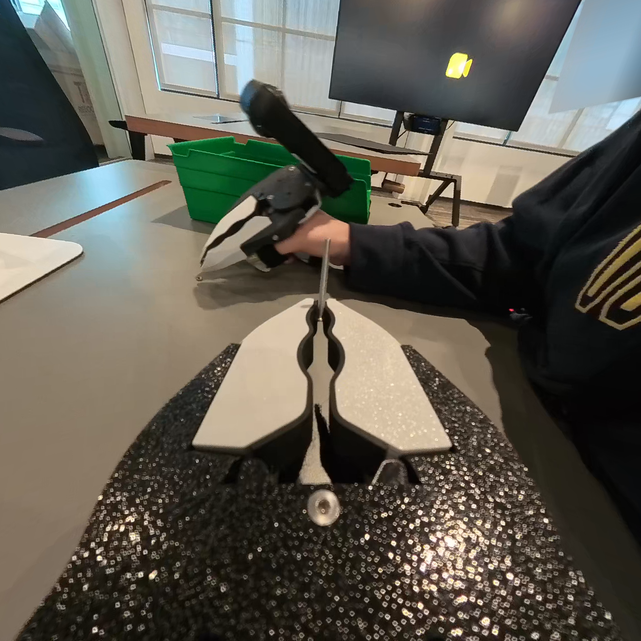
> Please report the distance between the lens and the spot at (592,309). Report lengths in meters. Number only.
0.182
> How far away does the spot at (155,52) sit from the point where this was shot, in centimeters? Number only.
316.5
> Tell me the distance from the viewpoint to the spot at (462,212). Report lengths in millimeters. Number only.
3507
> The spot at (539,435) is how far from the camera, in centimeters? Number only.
20.2
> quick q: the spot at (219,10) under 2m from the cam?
No.
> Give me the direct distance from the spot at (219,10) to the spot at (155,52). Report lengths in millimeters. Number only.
894
